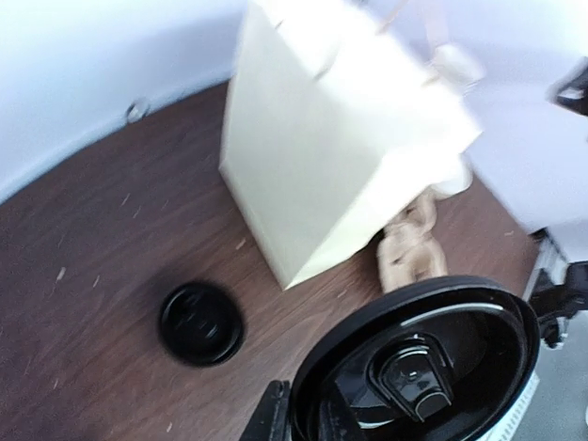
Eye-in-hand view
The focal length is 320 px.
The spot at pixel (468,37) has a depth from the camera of 20.5in.
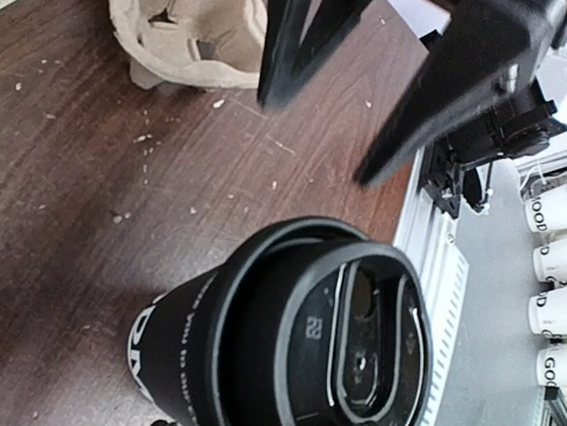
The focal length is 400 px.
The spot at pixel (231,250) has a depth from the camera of 8.9in.
